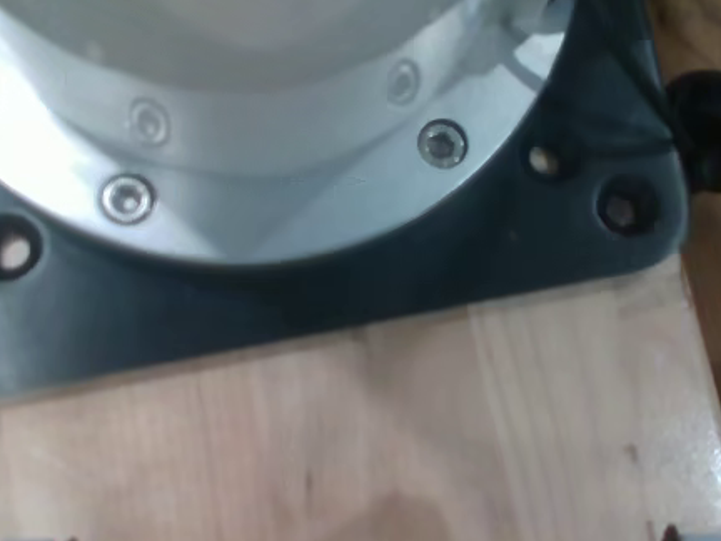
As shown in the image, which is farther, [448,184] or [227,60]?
[448,184]

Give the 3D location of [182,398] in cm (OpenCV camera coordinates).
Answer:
(-3.1, 2.3, 18.1)

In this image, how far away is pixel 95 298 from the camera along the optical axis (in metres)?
0.177

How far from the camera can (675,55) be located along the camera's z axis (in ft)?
3.451

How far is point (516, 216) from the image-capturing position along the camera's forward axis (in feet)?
0.573

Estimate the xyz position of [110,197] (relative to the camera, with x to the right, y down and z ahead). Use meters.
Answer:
(-0.040, -0.012, 0.164)

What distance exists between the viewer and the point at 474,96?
138 mm

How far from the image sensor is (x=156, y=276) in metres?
0.170

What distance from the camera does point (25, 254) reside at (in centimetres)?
17.8

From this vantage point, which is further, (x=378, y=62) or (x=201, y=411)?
(x=201, y=411)

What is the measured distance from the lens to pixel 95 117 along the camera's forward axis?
120 millimetres

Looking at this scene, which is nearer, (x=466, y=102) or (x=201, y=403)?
(x=466, y=102)

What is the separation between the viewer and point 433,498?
182 mm

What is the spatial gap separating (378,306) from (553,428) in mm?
44

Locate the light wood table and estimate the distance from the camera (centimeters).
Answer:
[356, 449], 18.2 centimeters

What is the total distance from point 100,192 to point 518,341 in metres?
0.078

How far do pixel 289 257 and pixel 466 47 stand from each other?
2.32 inches

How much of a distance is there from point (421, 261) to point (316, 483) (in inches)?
1.77
